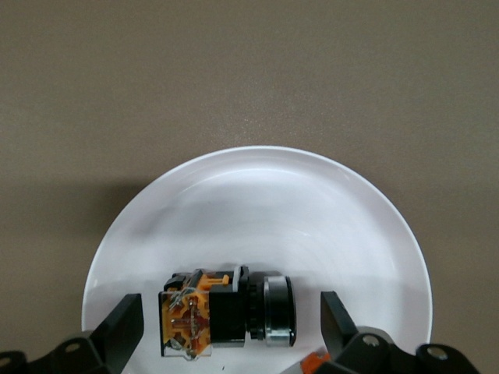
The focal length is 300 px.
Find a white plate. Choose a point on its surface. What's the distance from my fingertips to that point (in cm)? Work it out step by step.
Where the fingertips would meet: pixel (231, 297), depth ≈ 16.4 cm
White plate: pixel (286, 210), depth ≈ 16.9 cm
Ahead = object depth - fingertip depth = 16.9 - 16.4 = 0.5 cm
Right of the fingertips ≈ 3.0 cm
Down from the fingertips ≈ -4.7 cm
Distance = √(ahead² + right² + down²) = √(0.5² + 3.0² + (-4.7)²) = 5.6 cm
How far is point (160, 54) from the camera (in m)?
0.163
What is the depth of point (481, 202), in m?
0.180
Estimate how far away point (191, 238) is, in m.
0.167
